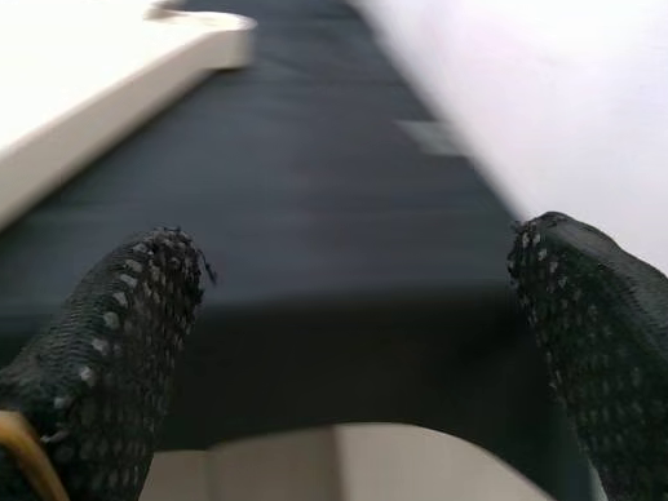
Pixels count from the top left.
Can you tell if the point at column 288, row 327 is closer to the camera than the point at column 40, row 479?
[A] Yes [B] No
B

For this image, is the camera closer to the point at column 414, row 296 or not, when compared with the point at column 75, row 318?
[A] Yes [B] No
B

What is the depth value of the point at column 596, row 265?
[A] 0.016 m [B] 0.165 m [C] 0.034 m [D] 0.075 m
D

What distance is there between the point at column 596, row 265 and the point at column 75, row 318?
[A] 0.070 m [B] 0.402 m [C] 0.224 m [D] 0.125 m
A

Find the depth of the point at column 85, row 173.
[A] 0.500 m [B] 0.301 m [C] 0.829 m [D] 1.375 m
B

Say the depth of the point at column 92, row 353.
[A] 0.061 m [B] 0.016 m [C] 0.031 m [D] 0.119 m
A

